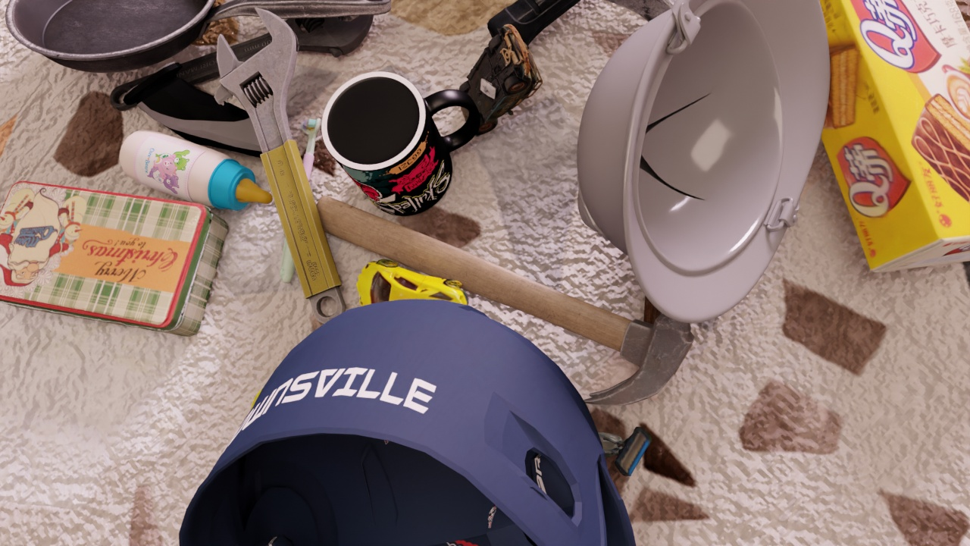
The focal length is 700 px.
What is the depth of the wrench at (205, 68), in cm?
66.6
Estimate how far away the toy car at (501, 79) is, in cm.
57.5
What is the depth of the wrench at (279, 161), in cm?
58.7
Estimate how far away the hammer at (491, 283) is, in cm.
54.5
